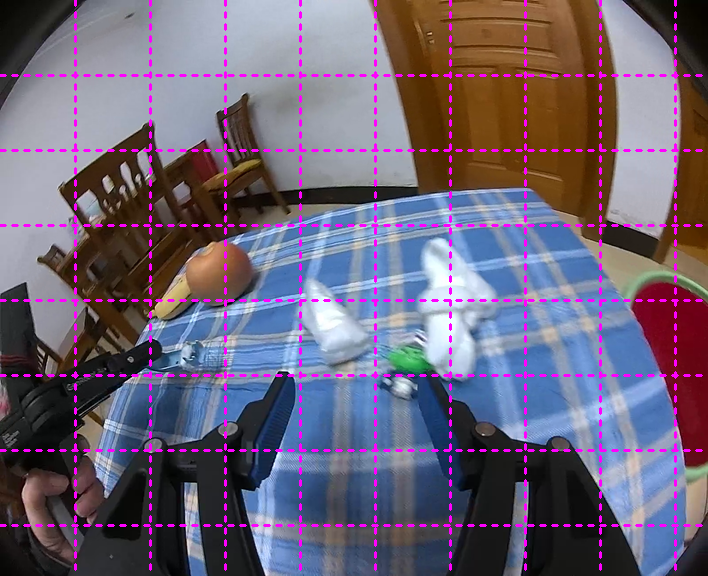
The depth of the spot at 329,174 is 1523 mm.
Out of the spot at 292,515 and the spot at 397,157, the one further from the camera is the spot at 397,157.
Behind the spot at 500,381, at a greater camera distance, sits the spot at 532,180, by 928 mm.
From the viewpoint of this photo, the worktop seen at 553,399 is 129 mm away.
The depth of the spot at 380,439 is 149 mm.
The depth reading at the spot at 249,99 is 1260 mm.
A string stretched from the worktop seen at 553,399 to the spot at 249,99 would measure 1965 mm.
